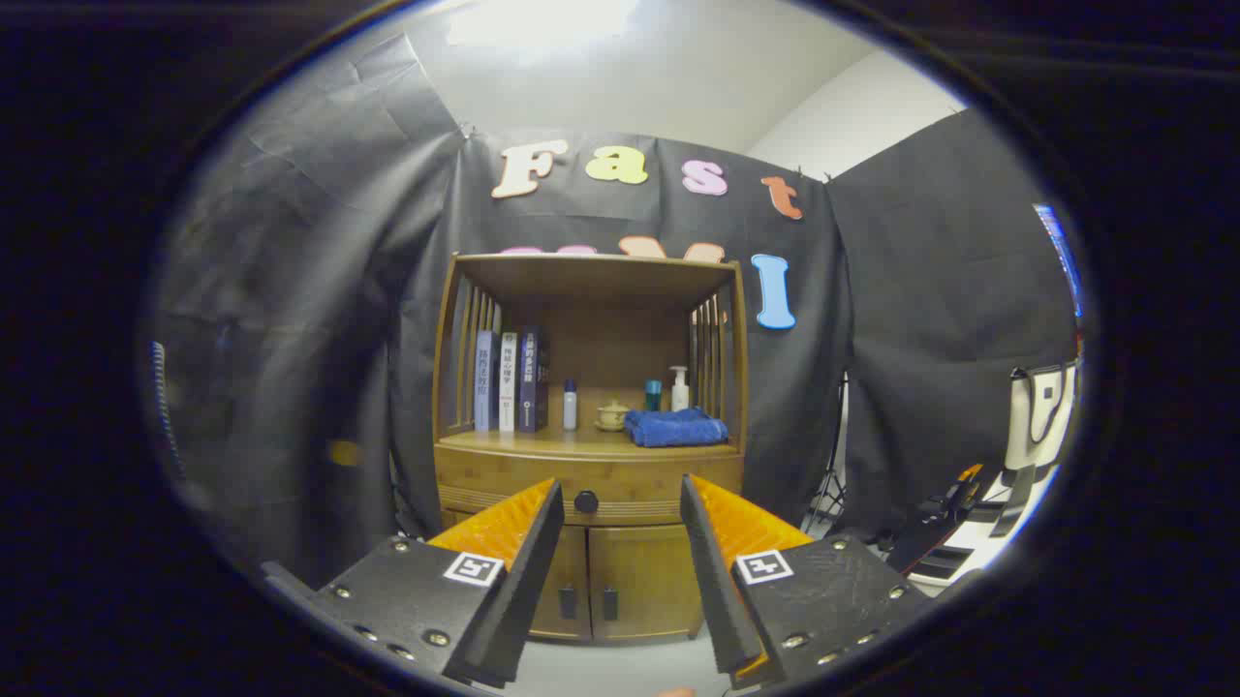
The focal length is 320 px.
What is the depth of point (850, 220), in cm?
103.3
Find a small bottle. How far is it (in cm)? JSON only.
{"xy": [570, 385], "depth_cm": 76.9}
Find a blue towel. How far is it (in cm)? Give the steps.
Location: (661, 429)
Edges: (627, 429), (725, 425)
Size in the image = √((725 - 627)² + (429 - 425)²) = 98 px
True size ≈ 18.7 cm
Distance = focal length · true size / size in the image = 320 · 18.7 / 98 = 61.1 cm
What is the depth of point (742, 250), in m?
1.011
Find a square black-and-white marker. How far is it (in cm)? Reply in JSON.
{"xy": [476, 569], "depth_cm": 5.8}
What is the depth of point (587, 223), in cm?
93.8
